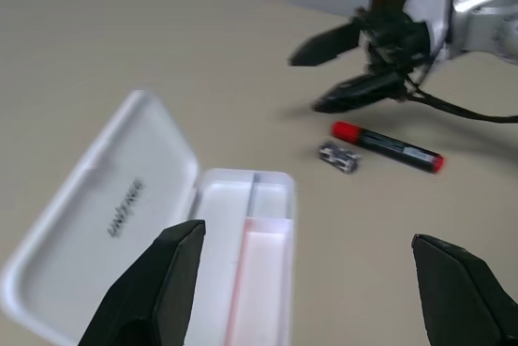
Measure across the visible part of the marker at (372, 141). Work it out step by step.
Real span ≈ 12.0 cm
Edges: (333, 127), (441, 165)
Span in pixels = √((441 - 333)² + (165 - 127)²) = 114 px
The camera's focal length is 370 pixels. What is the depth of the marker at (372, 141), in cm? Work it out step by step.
Depth = focal length × real span / span in pixels = 370 × 12.0 / 114 = 38.9 cm
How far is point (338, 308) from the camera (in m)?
0.25
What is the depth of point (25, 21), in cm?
65.6
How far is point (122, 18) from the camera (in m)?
0.67
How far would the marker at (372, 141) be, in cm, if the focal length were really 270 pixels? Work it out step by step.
Depth = focal length × real span / span in pixels = 270 × 12.0 / 114 = 28.4 cm
